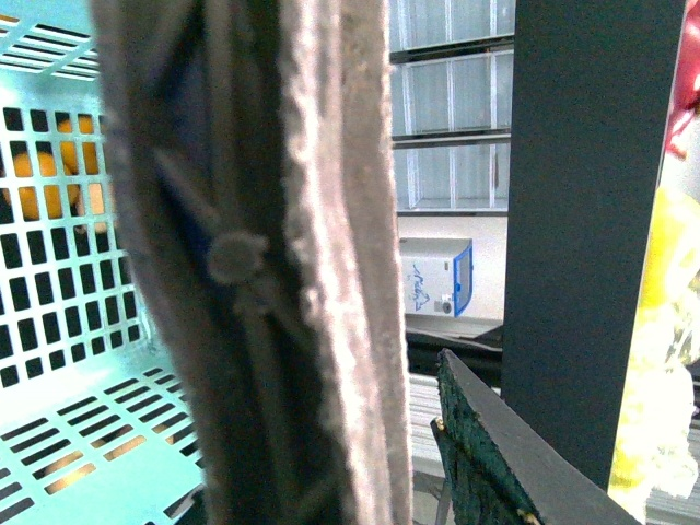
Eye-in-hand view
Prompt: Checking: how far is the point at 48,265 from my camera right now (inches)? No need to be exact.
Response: 11in

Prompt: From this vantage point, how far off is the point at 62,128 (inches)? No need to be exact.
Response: 11in

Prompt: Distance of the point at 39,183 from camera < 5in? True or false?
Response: False

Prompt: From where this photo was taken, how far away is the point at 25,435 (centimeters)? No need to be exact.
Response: 28cm

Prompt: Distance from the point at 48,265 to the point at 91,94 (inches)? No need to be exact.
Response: 5in

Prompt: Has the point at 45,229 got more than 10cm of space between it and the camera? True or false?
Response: True

